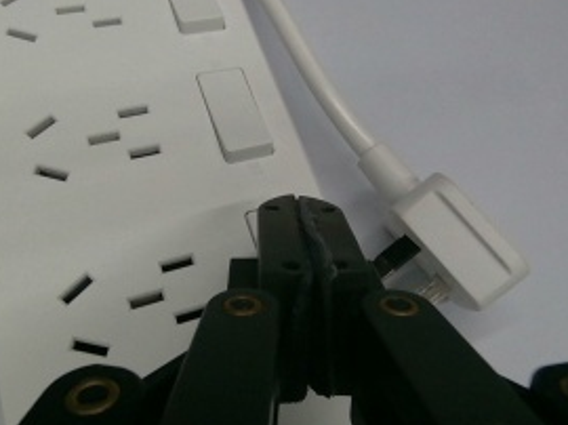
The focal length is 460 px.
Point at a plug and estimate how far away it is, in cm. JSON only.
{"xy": [468, 257], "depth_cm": 11.5}
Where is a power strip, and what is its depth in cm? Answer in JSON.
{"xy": [127, 133], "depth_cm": 12.0}
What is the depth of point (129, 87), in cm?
12.6
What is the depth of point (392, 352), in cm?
6.4
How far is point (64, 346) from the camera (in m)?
0.100
